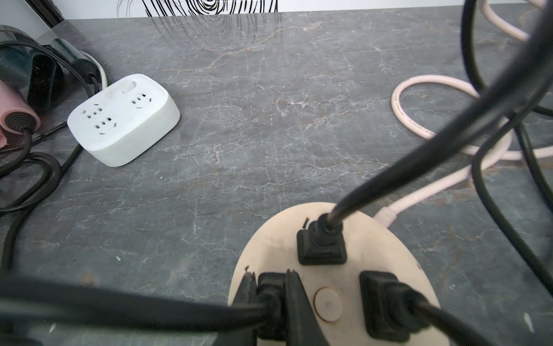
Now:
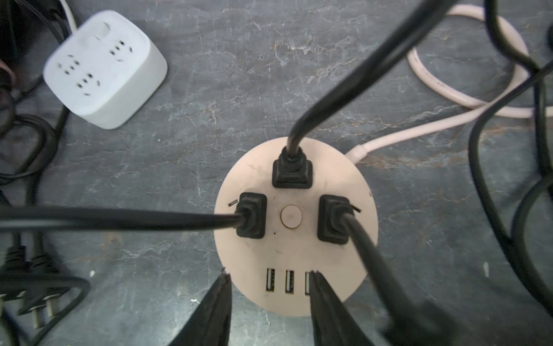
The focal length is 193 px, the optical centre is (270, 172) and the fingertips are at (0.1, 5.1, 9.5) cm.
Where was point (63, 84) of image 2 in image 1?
[82, 126]
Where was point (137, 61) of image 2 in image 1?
[154, 108]
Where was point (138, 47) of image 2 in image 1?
[157, 98]
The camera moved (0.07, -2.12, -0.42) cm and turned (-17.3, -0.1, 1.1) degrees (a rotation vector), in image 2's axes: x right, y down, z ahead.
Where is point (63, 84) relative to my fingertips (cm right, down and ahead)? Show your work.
Match in image 1: (82, 126)
Lens distortion: small, but non-square pixels can throw off triangulation
Depth ~ 18.4 cm
Right of the camera ~ -19.8 cm
Down from the camera ~ -7.8 cm
From the fingertips = (right, down, depth) - fingertips = (-19.8, -7.8, 18.4) - (0.1, 5.1, 9.5) = (-19.9, -12.9, 8.9) cm
Between the fingers? no
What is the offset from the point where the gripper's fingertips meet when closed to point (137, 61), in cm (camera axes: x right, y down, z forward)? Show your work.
Match in image 1: (154, 108)
Lens distortion: small, but non-square pixels can throw off triangulation
Depth ~ 17.9 cm
Right of the camera ~ -12.4 cm
Down from the camera ~ -9.6 cm
From the fingertips = (right, down, depth) - fingertips = (-12.4, -9.6, 17.9) - (0.1, 5.1, 9.5) = (-12.5, -14.7, 8.4) cm
Between the fingers? no
